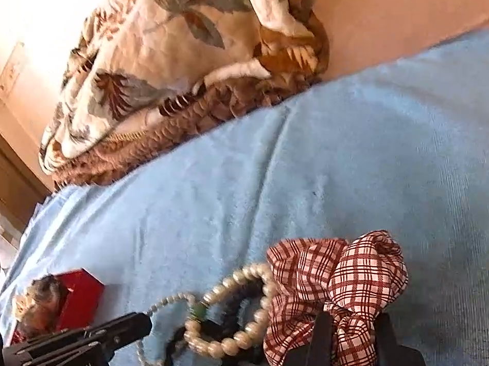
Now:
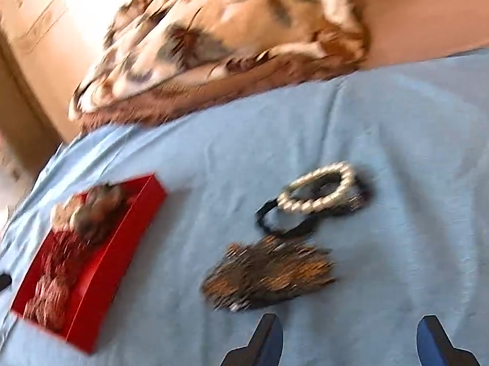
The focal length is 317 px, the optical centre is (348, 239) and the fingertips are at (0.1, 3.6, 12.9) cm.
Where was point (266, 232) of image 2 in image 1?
out of view
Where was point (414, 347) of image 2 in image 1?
out of view
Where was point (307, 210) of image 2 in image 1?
[217, 353]
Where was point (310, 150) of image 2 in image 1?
[237, 232]
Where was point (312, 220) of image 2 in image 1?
out of view
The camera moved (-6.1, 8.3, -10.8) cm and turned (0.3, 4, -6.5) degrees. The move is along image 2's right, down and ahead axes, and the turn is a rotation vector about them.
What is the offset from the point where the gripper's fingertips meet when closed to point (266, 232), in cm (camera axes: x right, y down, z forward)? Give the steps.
In image 1: out of view, so can't triangulate
Estimated depth: about 26.5 cm
Right of the camera: about -7.1 cm
Down from the camera: about -0.6 cm
Offset = (right, down, depth) - fingertips = (-7.1, -0.6, 26.5) - (0.1, 3.6, 12.9) = (-7.2, -4.2, 13.6) cm
Would the fingertips close on that exact spot? no
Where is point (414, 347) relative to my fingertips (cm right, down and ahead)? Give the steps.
In image 1: out of view, so can't triangulate
Estimated depth: about 18.5 cm
Right of the camera: about 4.1 cm
Down from the camera: about 6.7 cm
Offset = (right, down, depth) - fingertips = (4.1, 6.7, 18.5) - (0.1, 3.6, 12.9) = (4.0, 3.1, 5.6) cm
Would the fingertips close on that exact spot? no
